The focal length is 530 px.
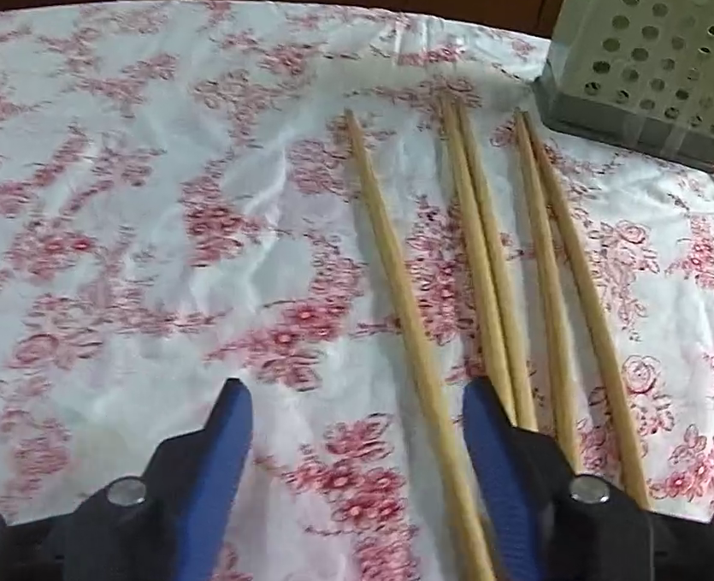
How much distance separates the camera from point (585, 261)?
0.677ft

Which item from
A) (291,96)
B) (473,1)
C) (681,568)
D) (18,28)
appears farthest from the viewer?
(473,1)

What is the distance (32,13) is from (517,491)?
462 millimetres

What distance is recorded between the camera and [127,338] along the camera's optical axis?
17.0cm

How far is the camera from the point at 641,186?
0.255 metres

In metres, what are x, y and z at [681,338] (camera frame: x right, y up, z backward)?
(0.138, -0.022, -0.192)

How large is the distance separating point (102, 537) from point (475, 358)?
0.140 meters

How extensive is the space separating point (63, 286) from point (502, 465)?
6.61 inches

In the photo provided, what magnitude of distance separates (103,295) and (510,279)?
6.19 inches

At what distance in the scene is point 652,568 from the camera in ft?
0.188

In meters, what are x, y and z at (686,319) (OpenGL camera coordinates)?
(0.145, -0.015, -0.199)

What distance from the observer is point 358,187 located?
0.744 ft

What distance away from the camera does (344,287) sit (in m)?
0.193

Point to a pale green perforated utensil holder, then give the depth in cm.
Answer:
[675,35], 21.3 cm

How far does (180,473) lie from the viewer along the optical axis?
8.6 centimetres

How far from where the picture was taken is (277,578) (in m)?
0.129

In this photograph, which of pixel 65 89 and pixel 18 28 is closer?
pixel 65 89

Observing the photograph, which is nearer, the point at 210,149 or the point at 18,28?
the point at 210,149
